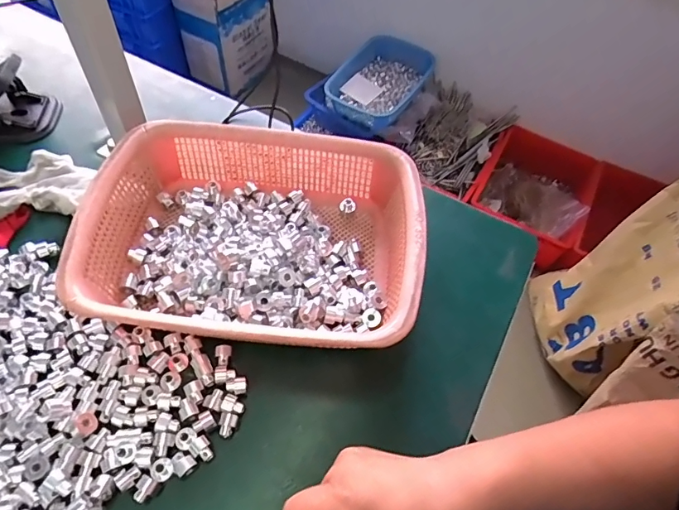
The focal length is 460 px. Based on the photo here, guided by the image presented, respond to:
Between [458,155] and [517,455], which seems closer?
[517,455]

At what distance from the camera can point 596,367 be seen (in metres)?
1.02

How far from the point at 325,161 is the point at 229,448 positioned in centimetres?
28.5

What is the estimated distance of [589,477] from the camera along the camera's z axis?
1.023 ft

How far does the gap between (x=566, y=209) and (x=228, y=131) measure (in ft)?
3.66

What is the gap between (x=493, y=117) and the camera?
1.38 m

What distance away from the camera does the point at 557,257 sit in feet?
4.15

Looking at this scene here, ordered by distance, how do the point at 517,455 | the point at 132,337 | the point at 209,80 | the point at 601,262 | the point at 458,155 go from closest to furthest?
the point at 517,455 < the point at 132,337 < the point at 601,262 < the point at 458,155 < the point at 209,80

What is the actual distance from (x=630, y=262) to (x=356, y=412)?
88.2cm

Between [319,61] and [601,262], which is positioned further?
[319,61]

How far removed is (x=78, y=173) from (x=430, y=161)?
3.353 feet

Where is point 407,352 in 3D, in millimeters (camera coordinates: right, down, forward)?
(65, 92, 434)

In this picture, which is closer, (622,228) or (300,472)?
(300,472)

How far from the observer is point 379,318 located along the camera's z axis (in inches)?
16.41

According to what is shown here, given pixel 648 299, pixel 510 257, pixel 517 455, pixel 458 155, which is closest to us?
pixel 517 455

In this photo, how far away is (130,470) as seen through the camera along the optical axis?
1.135ft

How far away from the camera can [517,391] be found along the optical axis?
1.37 meters

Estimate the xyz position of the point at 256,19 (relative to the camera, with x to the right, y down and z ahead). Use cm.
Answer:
(-27.0, -76.5, 149.0)

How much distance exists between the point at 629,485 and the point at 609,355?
76.7 cm

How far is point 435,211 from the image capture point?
510mm

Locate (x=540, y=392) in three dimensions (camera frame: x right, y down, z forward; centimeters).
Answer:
(58.4, 40.1, 133.5)

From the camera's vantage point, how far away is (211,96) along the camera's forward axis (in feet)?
1.94

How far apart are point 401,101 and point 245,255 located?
1.05 meters
